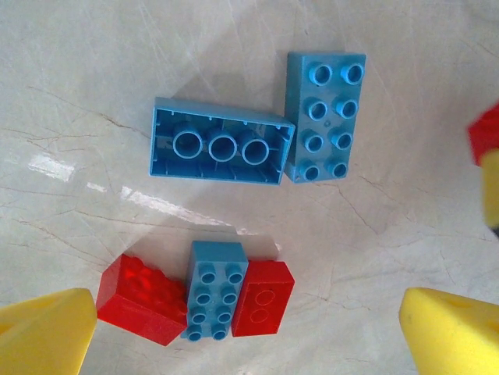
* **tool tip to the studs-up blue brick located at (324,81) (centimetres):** 10
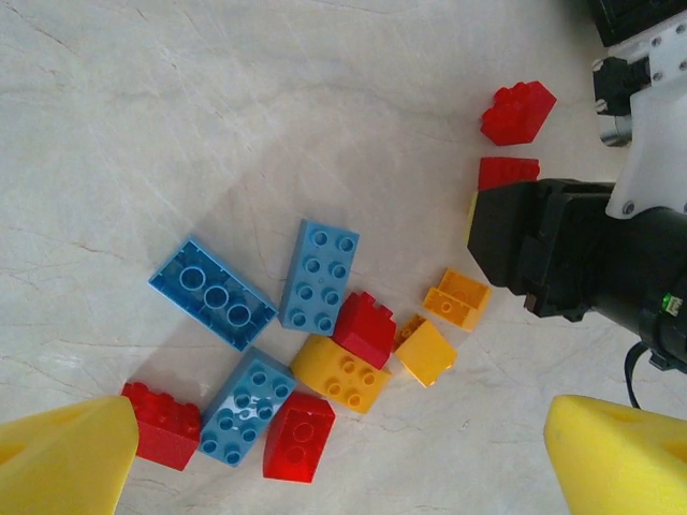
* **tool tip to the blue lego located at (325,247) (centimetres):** 15
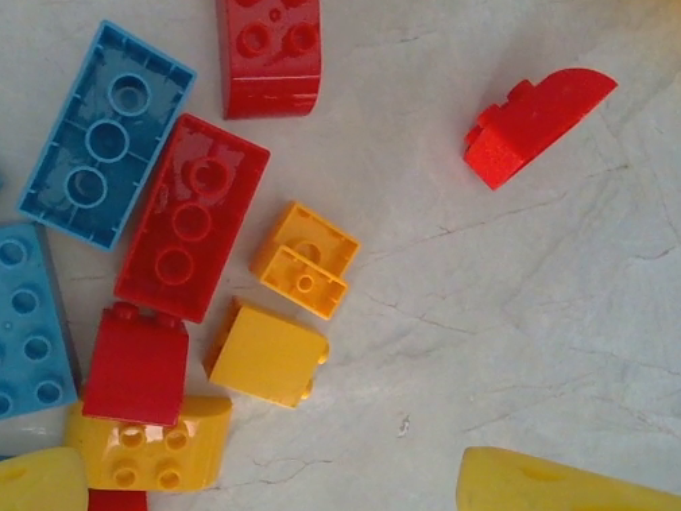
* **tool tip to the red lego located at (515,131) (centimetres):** 16
